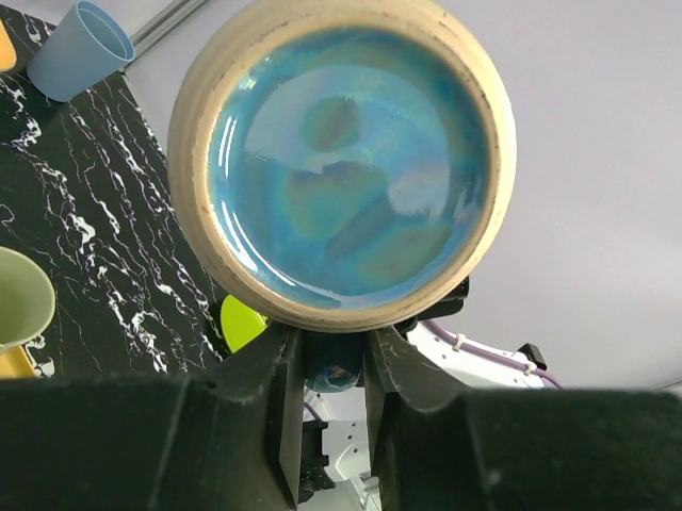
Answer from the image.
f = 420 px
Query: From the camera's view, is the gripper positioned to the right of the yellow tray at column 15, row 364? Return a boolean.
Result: True
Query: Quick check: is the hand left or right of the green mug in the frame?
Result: Right
